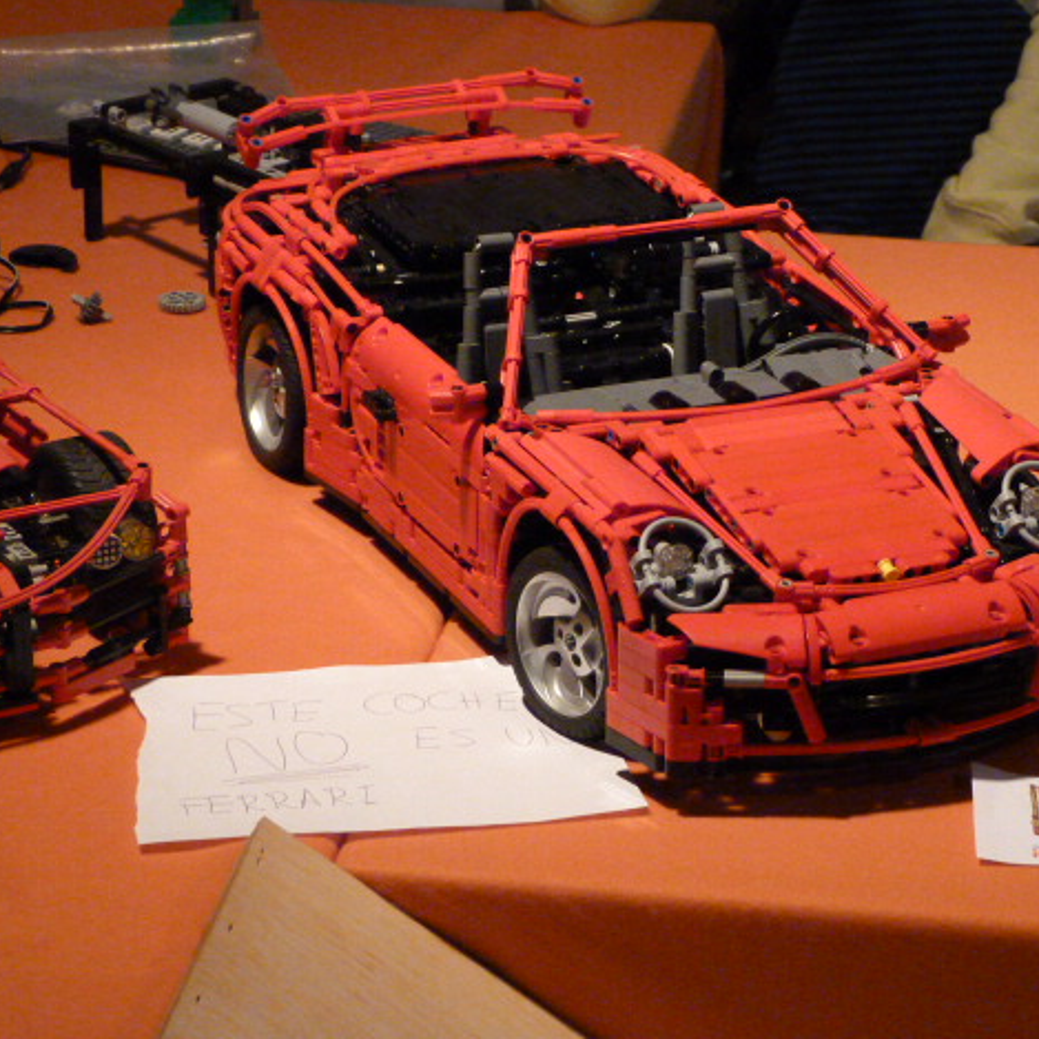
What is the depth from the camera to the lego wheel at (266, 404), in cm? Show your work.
Opposite edges: (270, 311), (270, 472)
Real size across the line of sight ≈ 7.6 cm
Apparent size = 472 - 311 = 161 px
Focal length ≈ 4060 px
Distance = focal length * real size / apparent size = 4060 * 7.6 / 161 = 191.7 cm
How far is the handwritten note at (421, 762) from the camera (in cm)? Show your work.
Opposite edges: (136, 788), (622, 759)
Real size across the line of sight ≈ 19.5 cm
Apparent size = sqrt((622 - 136)^2 + (788 - 759)^2) = 487 px
Distance = focal length * real size / apparent size = 4060 * 19.5 / 487 = 162.6 cm
